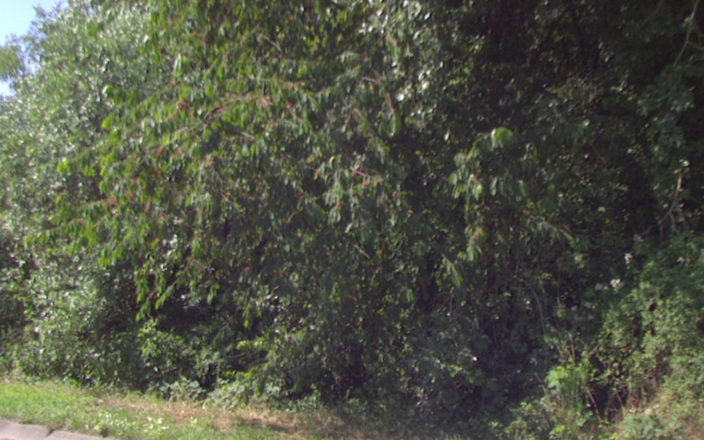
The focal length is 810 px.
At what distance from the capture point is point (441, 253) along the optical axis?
9626 millimetres

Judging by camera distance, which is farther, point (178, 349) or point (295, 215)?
point (178, 349)

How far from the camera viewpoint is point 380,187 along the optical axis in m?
9.03

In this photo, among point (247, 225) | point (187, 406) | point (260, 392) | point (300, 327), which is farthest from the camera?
point (300, 327)

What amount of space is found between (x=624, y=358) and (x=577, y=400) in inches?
66.6

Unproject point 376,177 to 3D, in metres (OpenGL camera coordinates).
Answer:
(0.25, 0.44, -9.05)

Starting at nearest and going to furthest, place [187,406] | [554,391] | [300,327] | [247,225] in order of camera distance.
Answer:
[554,391], [247,225], [187,406], [300,327]

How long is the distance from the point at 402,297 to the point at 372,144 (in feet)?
6.79

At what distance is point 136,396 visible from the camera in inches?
458

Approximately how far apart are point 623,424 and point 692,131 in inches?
173

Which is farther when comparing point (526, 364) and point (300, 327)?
point (300, 327)

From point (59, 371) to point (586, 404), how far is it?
9.32 m

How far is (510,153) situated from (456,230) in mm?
1192

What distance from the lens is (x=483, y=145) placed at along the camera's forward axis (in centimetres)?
900

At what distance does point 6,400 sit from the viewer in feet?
33.2

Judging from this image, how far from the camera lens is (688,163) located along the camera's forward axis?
390 inches

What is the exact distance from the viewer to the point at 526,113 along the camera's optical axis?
11.0m

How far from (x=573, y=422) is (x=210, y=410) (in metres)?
4.98

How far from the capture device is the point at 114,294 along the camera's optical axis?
12.7m

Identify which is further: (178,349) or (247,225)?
(178,349)

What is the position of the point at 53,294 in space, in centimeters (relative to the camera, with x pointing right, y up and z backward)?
(-454, -108, -1199)

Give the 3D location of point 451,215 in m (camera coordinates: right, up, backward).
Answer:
(1.13, 0.04, -9.62)

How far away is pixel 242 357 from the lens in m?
12.8
